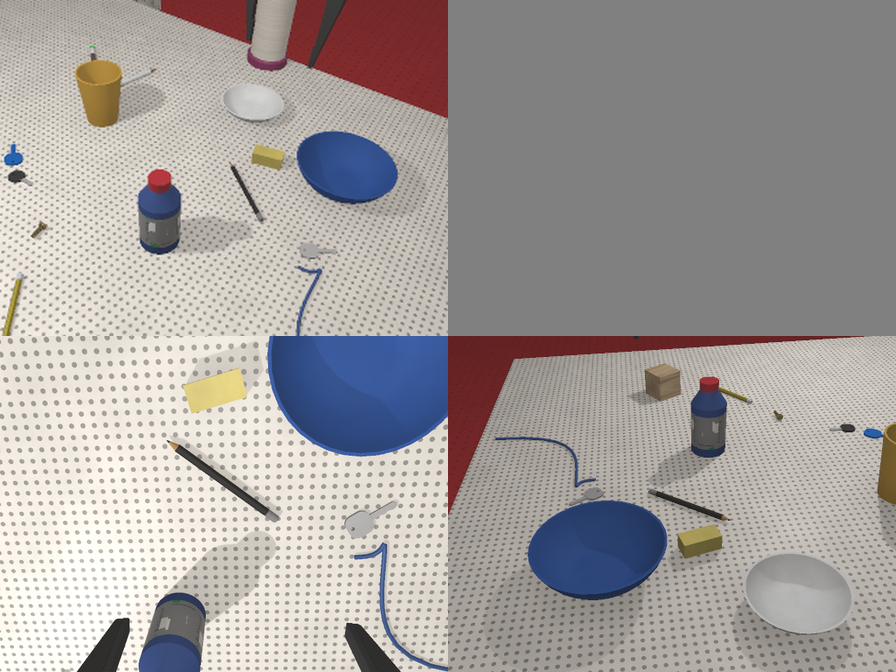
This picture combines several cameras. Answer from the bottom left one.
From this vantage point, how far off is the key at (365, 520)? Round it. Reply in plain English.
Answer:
Looks like 40 cm.
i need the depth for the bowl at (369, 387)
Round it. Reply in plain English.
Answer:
It's 36 cm away.
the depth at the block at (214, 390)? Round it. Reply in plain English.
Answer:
About 35 cm from the camera.
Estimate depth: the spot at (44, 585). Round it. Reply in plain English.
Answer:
Around 44 cm.
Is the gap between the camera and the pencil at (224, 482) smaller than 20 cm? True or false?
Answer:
false
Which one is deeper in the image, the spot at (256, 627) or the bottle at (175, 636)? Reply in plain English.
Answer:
It's the spot at (256, 627).
